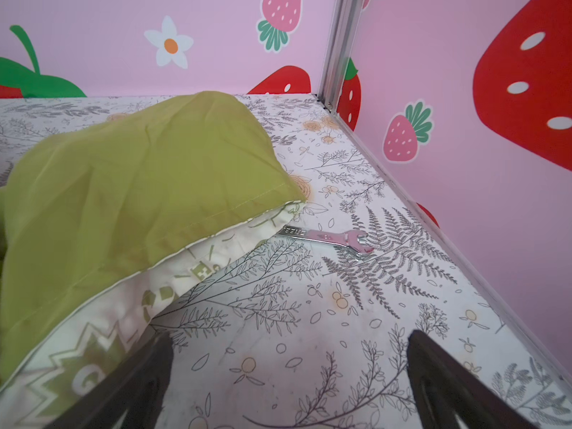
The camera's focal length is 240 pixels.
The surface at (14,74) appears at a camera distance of 12.8 in.
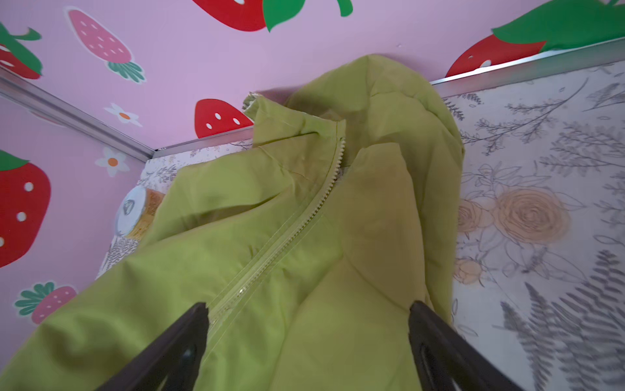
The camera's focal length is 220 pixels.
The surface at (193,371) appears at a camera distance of 3.3 in.
